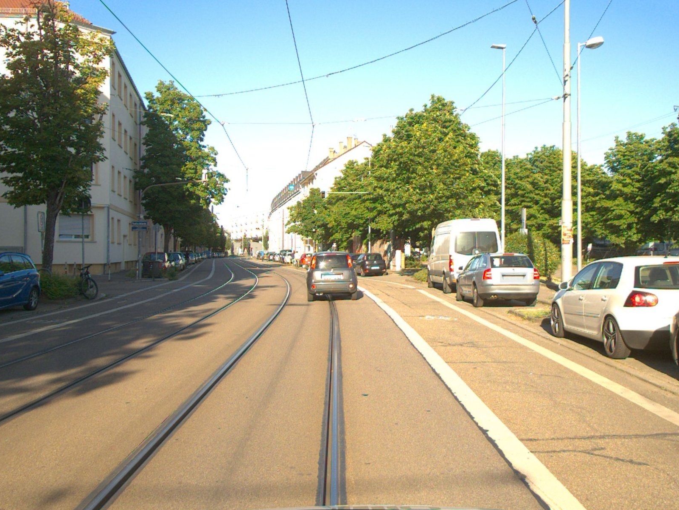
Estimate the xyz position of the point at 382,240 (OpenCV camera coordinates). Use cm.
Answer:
(354, -112, 5615)

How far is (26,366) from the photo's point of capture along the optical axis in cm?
956

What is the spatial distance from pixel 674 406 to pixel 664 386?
125 centimetres

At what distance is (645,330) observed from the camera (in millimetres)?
9569

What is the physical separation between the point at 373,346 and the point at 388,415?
15.4ft

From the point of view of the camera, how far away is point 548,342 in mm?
11891

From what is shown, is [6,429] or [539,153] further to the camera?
[539,153]

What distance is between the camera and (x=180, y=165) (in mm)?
53049

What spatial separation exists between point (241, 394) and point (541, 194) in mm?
66005

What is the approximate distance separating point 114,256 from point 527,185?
42.1 metres

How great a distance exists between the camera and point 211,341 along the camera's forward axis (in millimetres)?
11942

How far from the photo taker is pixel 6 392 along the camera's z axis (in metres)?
7.71

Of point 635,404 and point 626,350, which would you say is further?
point 626,350

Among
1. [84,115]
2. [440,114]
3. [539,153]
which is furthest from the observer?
[539,153]

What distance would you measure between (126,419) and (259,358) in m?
3.79

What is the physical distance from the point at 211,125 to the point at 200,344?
154ft

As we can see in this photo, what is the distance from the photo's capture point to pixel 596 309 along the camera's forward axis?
35.7 ft

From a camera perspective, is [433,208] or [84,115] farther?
[433,208]

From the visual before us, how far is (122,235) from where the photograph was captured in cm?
4832

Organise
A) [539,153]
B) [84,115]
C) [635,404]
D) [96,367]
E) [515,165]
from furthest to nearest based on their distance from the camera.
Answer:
[515,165] > [539,153] > [84,115] > [96,367] > [635,404]

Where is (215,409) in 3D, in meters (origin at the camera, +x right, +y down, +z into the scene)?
(-1.22, 1.45, 6.78)

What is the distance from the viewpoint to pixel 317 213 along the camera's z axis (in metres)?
73.1

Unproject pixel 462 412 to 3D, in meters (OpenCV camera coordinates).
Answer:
(1.20, 1.46, 6.71)
